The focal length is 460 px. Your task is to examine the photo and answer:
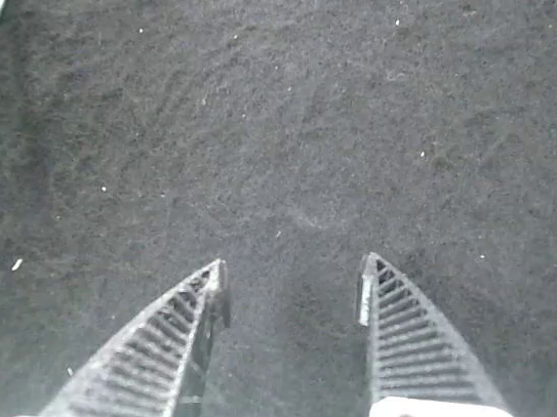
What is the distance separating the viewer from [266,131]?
155 mm

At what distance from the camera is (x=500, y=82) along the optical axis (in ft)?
0.506

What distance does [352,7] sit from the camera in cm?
16.0

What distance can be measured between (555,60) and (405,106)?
0.167 ft

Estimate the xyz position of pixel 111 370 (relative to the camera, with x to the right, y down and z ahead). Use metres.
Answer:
(-0.032, 0.031, 0.088)

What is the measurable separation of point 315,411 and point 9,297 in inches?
4.07

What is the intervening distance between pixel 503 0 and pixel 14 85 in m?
0.169

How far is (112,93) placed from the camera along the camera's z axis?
159 mm

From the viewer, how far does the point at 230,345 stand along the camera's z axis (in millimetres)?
144

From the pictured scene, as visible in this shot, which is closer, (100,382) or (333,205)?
(100,382)

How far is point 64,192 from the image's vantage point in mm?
154

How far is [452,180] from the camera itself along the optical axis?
0.491 feet

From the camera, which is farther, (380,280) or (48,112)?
(48,112)

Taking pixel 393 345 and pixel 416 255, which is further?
pixel 416 255

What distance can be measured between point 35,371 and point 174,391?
8.4cm

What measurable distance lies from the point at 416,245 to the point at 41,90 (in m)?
0.136

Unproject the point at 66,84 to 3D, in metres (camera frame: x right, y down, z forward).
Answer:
(-0.073, -0.043, 0.160)

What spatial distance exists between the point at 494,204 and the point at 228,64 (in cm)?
9.8

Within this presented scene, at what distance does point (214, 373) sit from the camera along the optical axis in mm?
143

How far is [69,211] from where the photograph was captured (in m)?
0.153

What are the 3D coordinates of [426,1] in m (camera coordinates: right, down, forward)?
(0.050, -0.070, 0.160)

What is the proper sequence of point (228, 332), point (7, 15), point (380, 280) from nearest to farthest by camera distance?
point (380, 280) < point (228, 332) < point (7, 15)

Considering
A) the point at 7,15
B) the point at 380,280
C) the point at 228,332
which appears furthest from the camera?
the point at 7,15
